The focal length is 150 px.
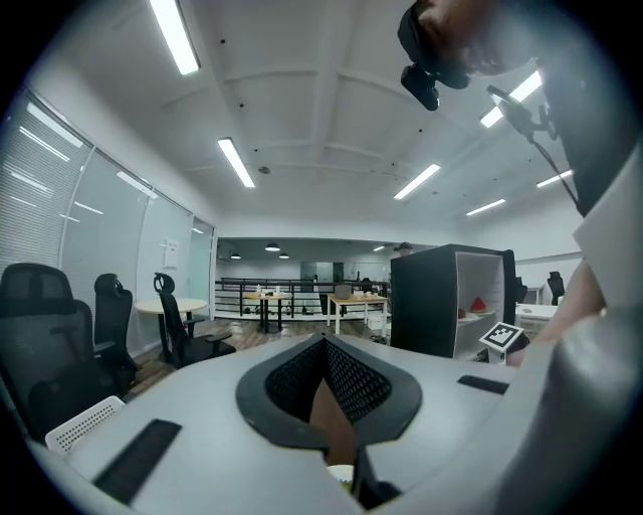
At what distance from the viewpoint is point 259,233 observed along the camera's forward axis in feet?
12.094

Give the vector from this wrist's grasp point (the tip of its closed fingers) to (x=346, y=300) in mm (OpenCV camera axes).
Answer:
(432, 648, 2536)

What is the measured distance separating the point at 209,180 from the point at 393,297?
4.401 metres

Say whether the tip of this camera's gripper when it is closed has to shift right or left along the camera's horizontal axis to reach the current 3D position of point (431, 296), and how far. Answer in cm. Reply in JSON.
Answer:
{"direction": "right", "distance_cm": 36.5}

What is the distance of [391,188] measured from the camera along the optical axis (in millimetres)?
3875

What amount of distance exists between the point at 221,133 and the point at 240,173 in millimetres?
946

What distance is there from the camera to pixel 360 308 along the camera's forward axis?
463.5 cm

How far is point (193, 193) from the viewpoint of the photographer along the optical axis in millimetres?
2473

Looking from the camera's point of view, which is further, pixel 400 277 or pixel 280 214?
pixel 280 214

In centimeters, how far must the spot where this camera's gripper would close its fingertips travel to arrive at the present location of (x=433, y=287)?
49.3

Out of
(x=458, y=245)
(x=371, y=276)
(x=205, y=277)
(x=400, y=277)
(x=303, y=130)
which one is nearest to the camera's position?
(x=458, y=245)

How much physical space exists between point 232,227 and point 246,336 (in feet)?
8.799

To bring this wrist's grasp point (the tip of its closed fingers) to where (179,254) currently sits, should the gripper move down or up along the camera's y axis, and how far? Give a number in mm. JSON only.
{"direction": "up", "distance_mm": 165}

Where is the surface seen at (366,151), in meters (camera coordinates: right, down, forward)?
(0.947, -2.325, 2.745)

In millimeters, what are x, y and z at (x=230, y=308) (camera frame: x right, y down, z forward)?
(-2530, 1319, 3773)

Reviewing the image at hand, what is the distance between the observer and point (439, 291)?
0.410 meters

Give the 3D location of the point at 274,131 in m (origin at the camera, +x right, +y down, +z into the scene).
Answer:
(-0.878, -2.446, 2.283)

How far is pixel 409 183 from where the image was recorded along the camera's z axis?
7.979 ft

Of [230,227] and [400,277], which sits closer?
[400,277]

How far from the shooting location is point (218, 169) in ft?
8.828

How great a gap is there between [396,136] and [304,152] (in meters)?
1.893

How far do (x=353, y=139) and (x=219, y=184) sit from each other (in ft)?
10.884

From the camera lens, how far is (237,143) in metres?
2.343

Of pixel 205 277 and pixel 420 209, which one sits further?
pixel 420 209

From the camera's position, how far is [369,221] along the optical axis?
405.4 cm

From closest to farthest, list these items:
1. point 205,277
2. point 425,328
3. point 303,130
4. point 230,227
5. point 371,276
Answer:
point 425,328, point 303,130, point 205,277, point 230,227, point 371,276

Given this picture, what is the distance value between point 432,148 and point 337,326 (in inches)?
157.42
